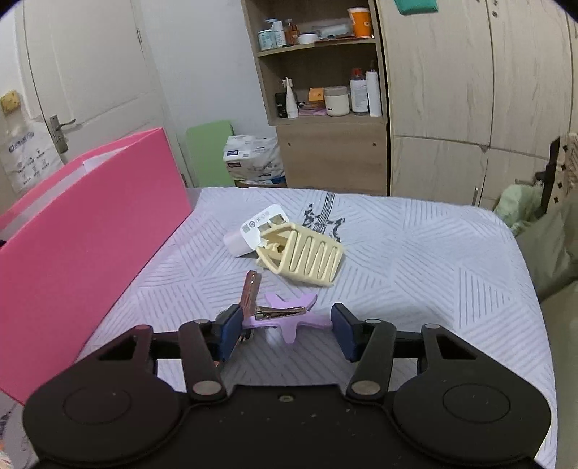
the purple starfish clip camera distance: 16.7 cm
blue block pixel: blue block not found
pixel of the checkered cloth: not in frame
